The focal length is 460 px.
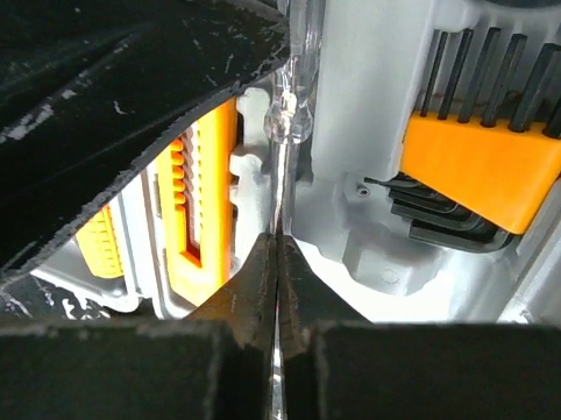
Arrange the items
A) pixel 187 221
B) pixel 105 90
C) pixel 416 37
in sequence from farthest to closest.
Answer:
1. pixel 187 221
2. pixel 416 37
3. pixel 105 90

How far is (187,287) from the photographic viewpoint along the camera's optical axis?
174mm

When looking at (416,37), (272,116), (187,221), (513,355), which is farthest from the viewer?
(187,221)

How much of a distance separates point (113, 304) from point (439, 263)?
140 mm

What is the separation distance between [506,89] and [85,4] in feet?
0.273

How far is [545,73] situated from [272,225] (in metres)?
0.086

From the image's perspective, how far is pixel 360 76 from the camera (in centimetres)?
10.6

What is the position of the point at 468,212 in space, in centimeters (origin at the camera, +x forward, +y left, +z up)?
(12.2, -5.1, -0.1)

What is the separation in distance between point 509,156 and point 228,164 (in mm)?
77

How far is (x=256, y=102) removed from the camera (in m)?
0.125

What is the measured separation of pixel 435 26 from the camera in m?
0.095

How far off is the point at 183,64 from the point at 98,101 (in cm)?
1.6

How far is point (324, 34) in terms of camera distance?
104mm

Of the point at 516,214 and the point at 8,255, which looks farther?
the point at 516,214

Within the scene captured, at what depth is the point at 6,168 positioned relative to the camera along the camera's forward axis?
2.86 inches

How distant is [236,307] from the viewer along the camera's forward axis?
0.088 metres

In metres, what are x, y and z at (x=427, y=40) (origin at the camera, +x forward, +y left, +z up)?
(0.096, -0.032, 0.037)

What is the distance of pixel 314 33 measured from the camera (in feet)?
0.351

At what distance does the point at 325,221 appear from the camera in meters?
0.139

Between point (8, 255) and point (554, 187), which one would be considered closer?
point (8, 255)

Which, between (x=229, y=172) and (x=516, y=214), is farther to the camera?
(x=229, y=172)

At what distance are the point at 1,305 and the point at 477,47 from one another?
339 mm

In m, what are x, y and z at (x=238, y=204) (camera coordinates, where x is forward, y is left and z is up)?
(0.146, 0.014, 0.002)
